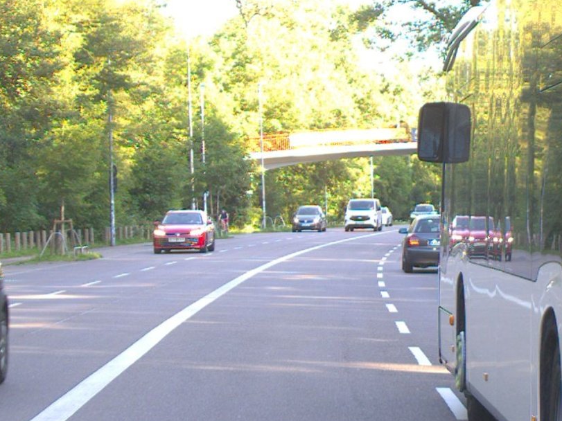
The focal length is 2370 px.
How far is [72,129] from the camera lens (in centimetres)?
6952

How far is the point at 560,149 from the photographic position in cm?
1145

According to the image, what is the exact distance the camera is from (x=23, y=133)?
69328 mm

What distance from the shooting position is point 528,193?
13308 mm

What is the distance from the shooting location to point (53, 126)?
69215 millimetres

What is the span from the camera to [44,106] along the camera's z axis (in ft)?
235

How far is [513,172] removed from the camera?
553 inches

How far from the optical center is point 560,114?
37.4 ft
